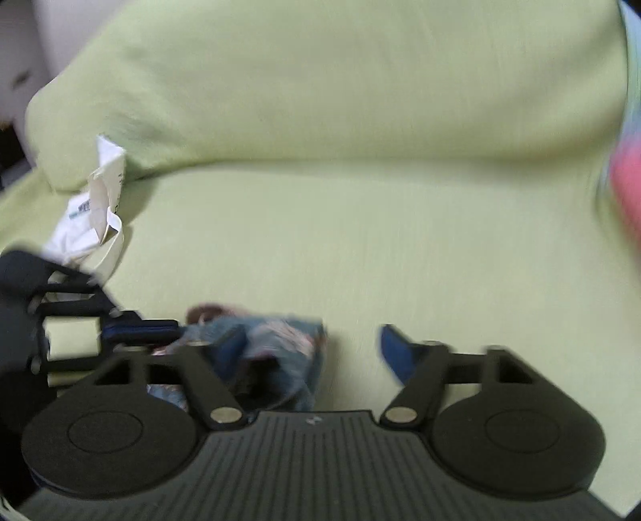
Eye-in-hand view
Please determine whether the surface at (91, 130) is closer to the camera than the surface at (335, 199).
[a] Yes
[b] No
[b]
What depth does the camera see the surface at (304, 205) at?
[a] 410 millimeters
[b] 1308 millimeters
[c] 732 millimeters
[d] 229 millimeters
[a]
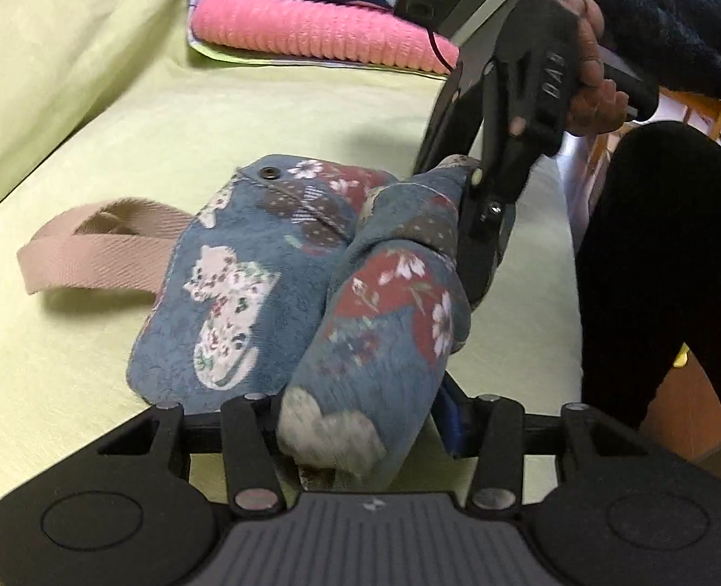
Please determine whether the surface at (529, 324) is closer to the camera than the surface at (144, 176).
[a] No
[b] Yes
[b]
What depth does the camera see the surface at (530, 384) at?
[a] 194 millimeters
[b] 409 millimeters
[a]
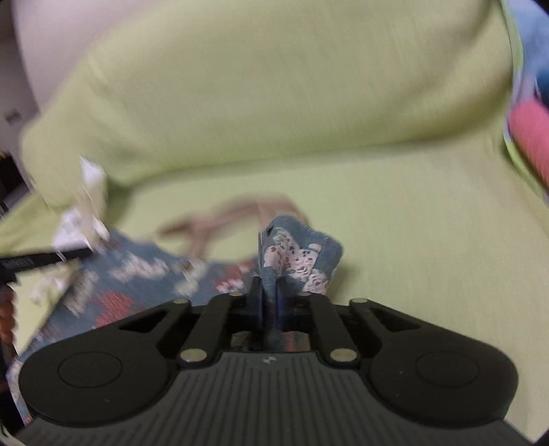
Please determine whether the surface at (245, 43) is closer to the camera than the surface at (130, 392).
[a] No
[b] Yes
[a]
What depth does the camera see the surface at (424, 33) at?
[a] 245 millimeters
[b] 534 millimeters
[a]
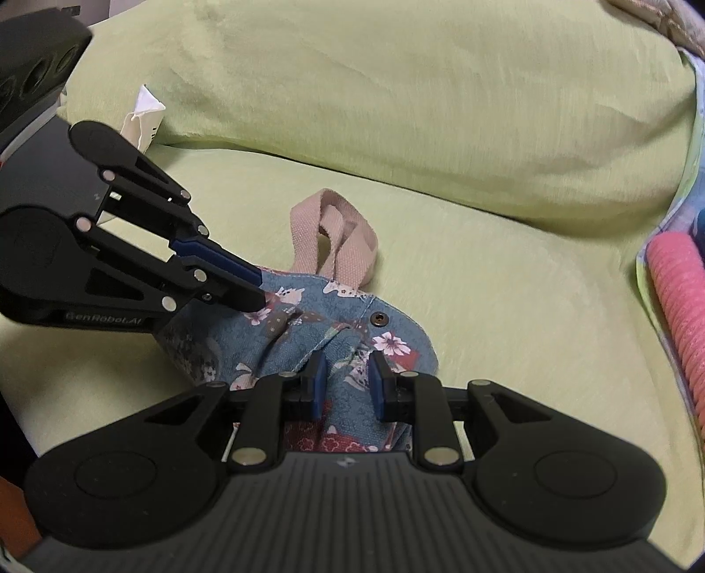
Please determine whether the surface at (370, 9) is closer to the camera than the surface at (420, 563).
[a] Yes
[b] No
[b]
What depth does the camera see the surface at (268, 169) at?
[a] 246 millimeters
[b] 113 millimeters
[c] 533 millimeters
[c]
